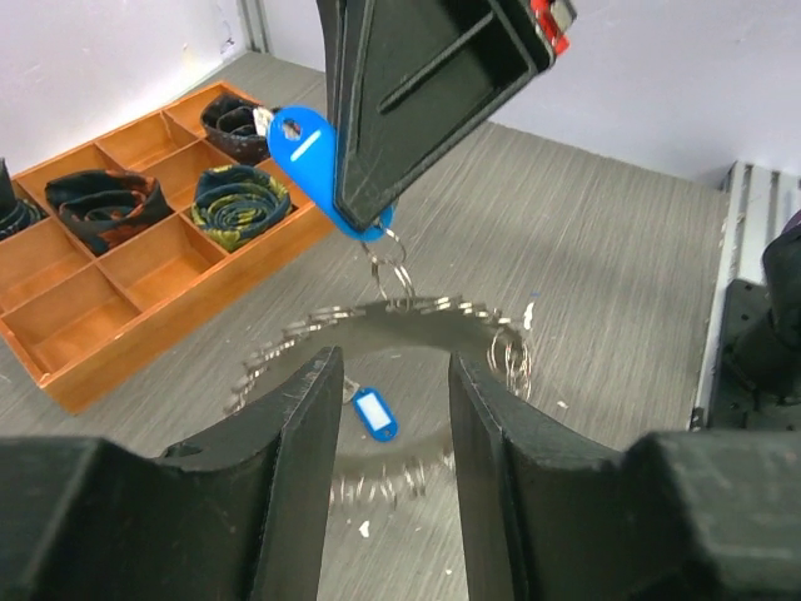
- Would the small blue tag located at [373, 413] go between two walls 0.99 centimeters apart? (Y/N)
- N.
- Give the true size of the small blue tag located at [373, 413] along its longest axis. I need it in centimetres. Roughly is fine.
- 5 centimeters.
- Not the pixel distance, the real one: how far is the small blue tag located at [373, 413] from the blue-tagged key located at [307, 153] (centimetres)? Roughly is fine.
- 28 centimeters.
